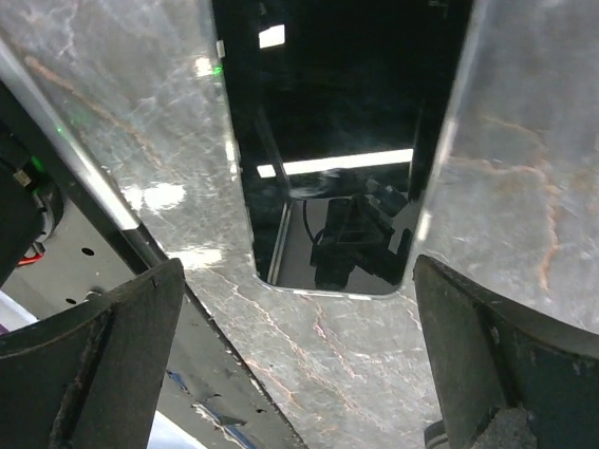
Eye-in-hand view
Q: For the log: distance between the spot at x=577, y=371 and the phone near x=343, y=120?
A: 99 mm
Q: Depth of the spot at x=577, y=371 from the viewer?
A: 61 mm
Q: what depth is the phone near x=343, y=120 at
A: 138 mm
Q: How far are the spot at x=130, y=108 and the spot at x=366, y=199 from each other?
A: 94 mm
